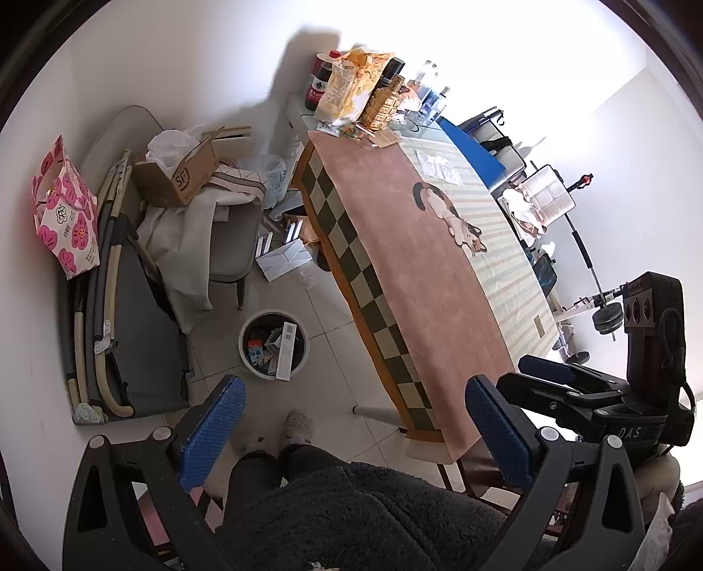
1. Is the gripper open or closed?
It is open.
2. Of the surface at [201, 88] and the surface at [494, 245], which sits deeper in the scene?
the surface at [494, 245]
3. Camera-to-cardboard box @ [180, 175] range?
approximately 52.6 centimeters
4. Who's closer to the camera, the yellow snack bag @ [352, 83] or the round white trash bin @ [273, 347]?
the yellow snack bag
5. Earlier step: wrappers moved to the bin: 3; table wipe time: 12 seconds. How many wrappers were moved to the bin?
3 wrappers
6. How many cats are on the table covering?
One cat.
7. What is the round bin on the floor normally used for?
It is used for holding trash.
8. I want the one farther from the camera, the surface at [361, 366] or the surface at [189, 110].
the surface at [361, 366]
